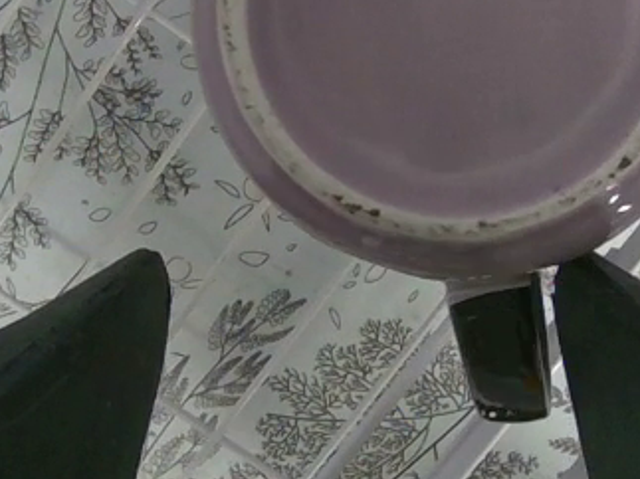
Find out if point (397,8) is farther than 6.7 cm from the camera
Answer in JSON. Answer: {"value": true}
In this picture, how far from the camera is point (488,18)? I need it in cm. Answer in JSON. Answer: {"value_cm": 12.2}
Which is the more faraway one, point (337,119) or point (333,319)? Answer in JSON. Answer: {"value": "point (333,319)"}
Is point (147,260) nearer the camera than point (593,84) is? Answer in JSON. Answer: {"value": false}
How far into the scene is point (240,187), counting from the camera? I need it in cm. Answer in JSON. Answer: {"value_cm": 26.5}
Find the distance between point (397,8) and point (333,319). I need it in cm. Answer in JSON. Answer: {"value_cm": 16.1}
